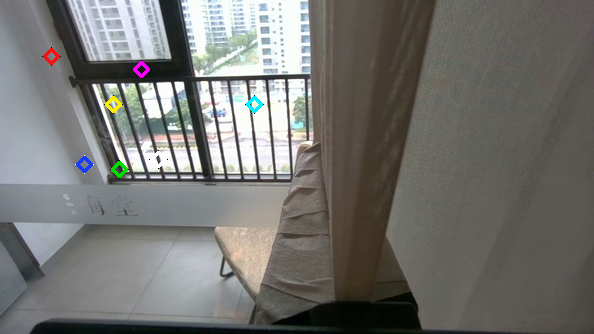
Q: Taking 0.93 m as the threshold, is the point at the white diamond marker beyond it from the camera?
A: yes
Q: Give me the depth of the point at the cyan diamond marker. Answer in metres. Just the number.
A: 1.7
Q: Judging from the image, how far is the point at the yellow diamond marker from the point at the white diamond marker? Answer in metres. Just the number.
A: 0.4
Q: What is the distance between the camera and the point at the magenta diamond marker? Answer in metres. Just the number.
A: 1.7
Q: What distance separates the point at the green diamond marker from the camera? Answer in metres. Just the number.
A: 2.0
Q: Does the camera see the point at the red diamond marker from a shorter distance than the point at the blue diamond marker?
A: yes
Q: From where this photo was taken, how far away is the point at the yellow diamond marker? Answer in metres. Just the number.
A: 1.9
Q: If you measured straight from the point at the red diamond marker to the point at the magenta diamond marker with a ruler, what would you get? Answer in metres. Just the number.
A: 0.5
